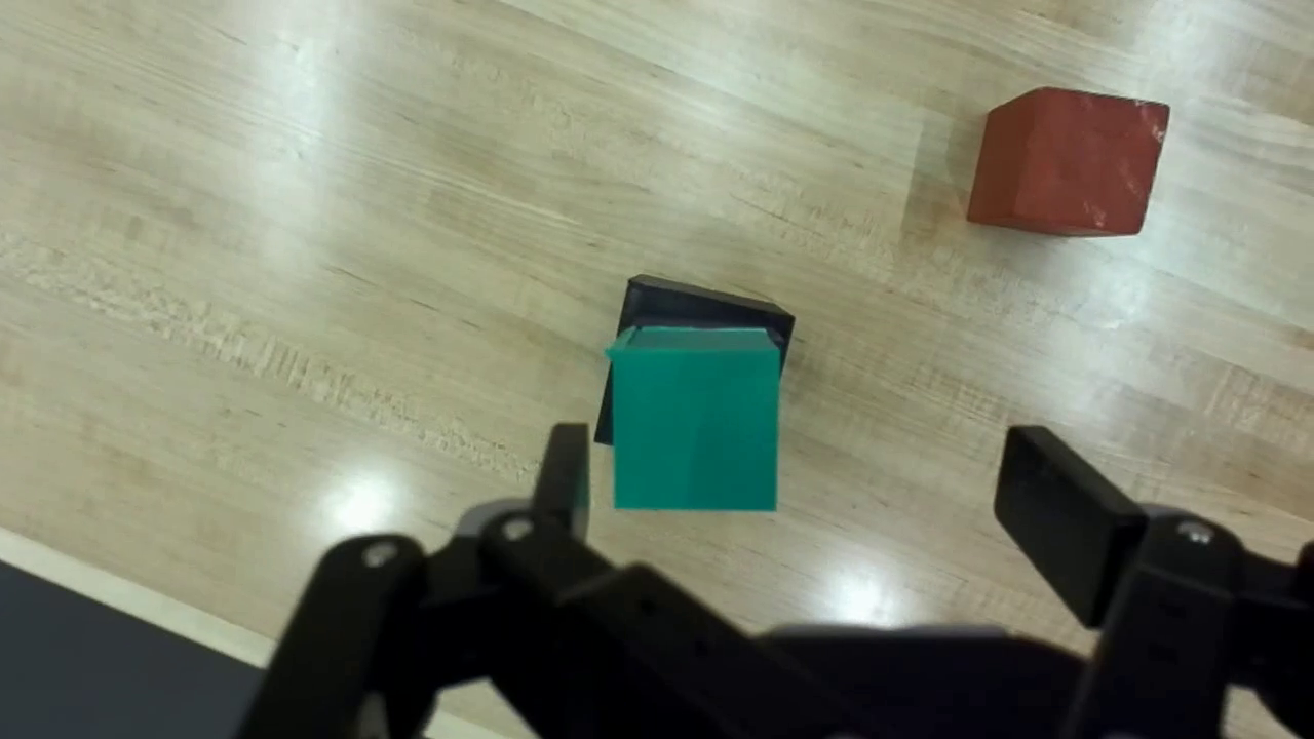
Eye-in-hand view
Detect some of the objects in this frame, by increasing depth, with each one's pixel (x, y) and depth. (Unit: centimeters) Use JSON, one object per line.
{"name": "red cube", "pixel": [1060, 161], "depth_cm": 29.0}
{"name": "black block", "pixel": [649, 300], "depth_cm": 29.2}

